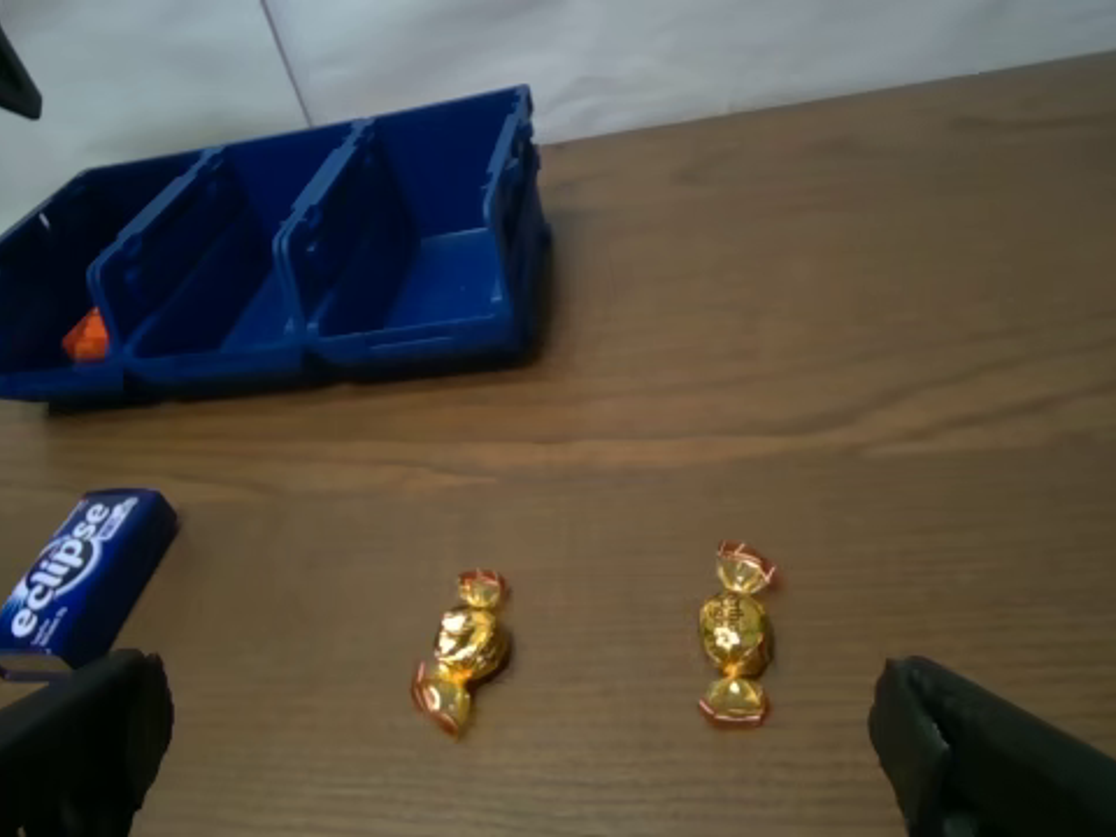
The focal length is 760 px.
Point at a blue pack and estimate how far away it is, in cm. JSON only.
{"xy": [80, 577], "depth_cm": 28.4}
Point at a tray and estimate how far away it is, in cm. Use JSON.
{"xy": [419, 259], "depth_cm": 46.4}
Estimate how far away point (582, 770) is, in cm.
21.6
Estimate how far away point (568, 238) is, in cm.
45.3
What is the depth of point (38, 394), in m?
0.400
